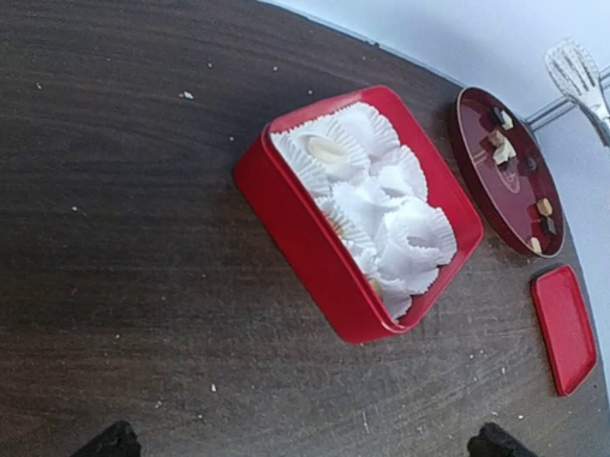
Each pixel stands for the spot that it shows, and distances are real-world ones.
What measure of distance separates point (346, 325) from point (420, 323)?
106 millimetres

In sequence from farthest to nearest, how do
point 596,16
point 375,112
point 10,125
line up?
1. point 596,16
2. point 375,112
3. point 10,125

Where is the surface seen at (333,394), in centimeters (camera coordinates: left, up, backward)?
(-2.2, -12.7, -29.4)

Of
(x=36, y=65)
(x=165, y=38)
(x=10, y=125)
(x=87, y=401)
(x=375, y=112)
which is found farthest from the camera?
(x=375, y=112)

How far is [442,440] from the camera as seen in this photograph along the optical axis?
1.086 ft

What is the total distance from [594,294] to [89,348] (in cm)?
85.4

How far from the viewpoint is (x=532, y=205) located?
24.13 inches

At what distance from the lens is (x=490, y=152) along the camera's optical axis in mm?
591

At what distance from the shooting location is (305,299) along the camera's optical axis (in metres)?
0.313

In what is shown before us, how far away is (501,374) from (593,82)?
0.335 metres

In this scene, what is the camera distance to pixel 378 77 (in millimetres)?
495

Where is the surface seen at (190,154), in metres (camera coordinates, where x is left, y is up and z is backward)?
(0.090, 0.059, -0.307)

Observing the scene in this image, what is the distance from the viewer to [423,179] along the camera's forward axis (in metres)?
0.405

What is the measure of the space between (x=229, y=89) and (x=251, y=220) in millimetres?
131

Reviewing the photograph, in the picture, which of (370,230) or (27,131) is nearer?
(27,131)

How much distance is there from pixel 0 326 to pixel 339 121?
1.074ft

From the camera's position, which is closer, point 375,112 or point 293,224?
point 293,224

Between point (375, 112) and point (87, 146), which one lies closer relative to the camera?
point (87, 146)

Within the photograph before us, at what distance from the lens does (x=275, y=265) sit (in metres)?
0.310

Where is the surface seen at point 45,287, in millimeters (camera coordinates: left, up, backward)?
(161, -35, -214)

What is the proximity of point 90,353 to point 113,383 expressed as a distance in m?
0.023

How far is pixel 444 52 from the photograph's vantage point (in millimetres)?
600

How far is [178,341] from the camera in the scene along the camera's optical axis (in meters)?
0.249
